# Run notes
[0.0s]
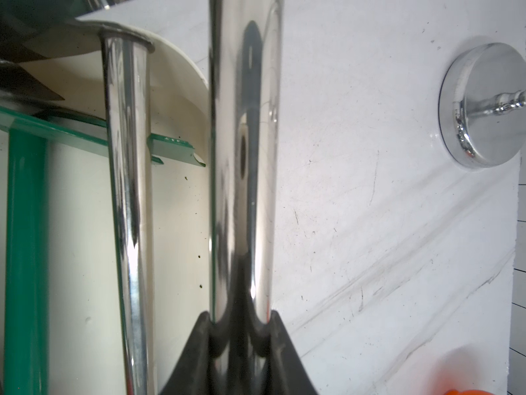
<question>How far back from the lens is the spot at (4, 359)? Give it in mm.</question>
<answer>128 mm</answer>
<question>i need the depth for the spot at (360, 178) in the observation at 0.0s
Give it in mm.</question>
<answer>277 mm</answer>
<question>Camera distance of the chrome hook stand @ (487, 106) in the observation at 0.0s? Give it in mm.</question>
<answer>313 mm</answer>
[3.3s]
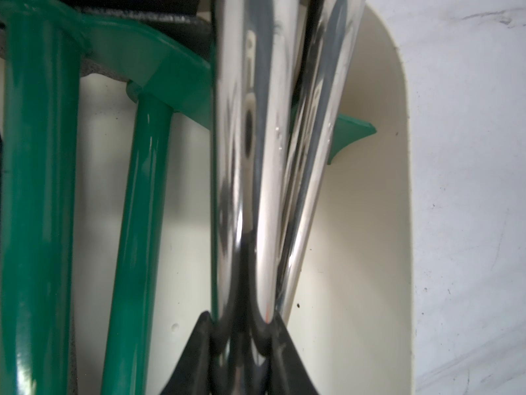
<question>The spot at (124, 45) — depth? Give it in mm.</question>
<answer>88 mm</answer>
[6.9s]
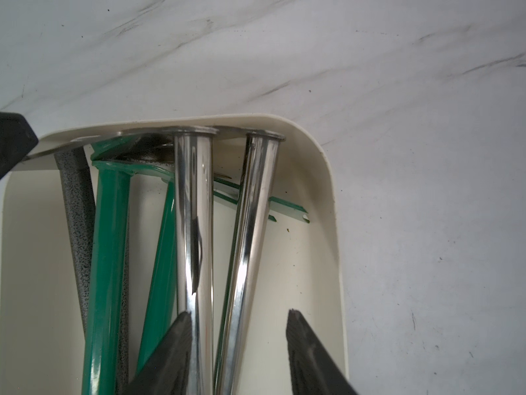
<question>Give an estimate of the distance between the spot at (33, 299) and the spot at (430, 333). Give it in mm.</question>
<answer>352 mm</answer>
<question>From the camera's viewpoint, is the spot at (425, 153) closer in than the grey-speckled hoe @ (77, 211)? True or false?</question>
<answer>false</answer>
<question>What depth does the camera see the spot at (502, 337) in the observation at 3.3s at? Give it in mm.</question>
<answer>256 mm</answer>
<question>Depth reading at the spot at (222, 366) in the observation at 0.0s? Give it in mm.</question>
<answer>63 mm</answer>
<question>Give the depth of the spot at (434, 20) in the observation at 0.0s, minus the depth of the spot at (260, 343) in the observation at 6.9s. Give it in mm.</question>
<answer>92 mm</answer>
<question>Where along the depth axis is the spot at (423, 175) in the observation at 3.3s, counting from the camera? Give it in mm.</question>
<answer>227 mm</answer>
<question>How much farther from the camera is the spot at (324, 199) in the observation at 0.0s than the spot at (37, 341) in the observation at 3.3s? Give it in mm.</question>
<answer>185 mm</answer>
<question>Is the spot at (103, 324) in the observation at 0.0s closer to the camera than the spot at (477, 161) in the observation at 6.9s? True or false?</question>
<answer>true</answer>
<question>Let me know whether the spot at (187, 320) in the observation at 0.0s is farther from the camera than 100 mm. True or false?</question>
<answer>true</answer>
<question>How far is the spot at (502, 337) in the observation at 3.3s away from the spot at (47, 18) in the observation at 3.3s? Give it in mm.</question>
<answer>424 mm</answer>
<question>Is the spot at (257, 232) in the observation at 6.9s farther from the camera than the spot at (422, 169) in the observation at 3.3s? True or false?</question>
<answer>false</answer>
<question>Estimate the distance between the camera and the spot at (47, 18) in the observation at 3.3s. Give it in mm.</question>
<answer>76 mm</answer>
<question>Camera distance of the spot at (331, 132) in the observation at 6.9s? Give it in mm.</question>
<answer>239 mm</answer>
